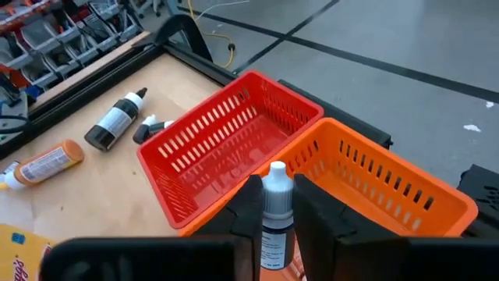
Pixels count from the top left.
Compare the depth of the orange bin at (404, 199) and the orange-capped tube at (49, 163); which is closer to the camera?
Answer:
the orange bin
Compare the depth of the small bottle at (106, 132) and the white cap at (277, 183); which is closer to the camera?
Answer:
the white cap
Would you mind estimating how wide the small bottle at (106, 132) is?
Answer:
~3.4 cm
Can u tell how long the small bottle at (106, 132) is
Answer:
~11.5 cm
